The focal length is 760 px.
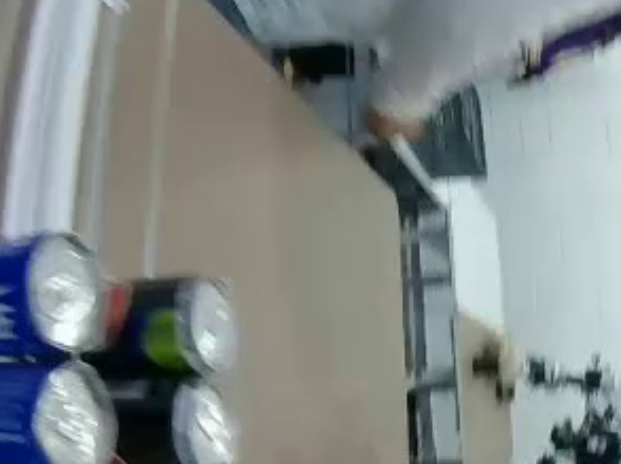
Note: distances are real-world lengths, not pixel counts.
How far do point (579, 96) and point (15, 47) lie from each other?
15.104 feet

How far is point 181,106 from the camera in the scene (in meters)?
0.715

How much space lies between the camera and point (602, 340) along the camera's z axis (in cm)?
421.0

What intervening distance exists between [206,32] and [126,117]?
0.191 meters

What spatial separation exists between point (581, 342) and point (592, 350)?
0.268 ft

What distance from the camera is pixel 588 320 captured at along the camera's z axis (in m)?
4.276

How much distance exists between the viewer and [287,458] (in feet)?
2.761

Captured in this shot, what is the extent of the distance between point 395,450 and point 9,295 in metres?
1.023

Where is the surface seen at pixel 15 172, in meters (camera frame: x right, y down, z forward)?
(-0.199, -0.041, 0.490)

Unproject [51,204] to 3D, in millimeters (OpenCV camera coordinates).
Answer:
(-184, -21, 524)

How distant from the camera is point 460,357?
9.154ft

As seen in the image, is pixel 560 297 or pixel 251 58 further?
pixel 560 297

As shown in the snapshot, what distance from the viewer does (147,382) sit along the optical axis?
1.345 ft

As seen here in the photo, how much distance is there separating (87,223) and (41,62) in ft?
0.411

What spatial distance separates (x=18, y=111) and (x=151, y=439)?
245mm

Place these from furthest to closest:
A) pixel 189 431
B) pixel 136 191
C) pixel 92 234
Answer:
pixel 136 191 → pixel 92 234 → pixel 189 431

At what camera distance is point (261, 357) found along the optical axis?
2.695ft

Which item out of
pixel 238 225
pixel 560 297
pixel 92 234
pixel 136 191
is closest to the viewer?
pixel 92 234

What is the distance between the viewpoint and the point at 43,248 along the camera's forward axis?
1.031 ft

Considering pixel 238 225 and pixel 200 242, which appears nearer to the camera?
pixel 200 242

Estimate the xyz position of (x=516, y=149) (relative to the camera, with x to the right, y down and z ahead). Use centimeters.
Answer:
(128.9, -53.7, 471.8)

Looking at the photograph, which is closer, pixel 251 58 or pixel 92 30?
pixel 92 30

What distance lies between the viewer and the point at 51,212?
0.522m
